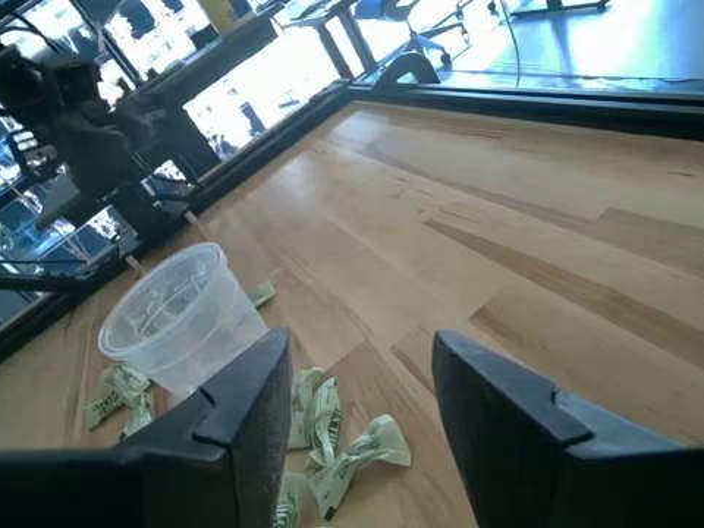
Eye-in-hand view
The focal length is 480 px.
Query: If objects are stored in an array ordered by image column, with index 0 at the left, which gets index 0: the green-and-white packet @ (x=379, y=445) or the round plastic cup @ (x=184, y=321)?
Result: The round plastic cup.
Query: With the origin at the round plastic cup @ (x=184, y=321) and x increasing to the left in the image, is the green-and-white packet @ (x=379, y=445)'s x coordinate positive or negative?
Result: Negative.
